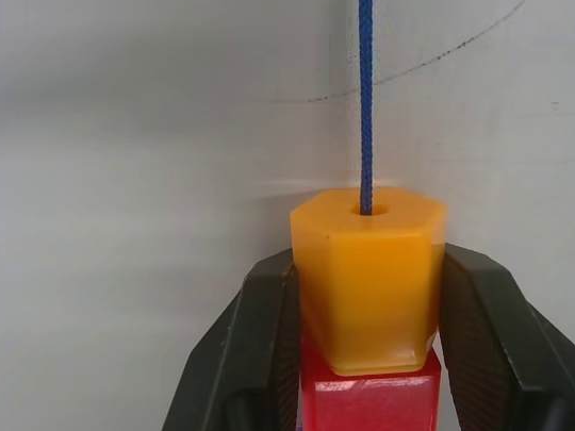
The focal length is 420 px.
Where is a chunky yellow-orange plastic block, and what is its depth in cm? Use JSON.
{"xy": [367, 268], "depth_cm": 7.6}
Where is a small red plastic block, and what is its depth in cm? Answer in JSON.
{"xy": [367, 424], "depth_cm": 8.9}
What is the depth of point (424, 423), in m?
0.09
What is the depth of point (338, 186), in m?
0.10
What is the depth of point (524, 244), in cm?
10.7
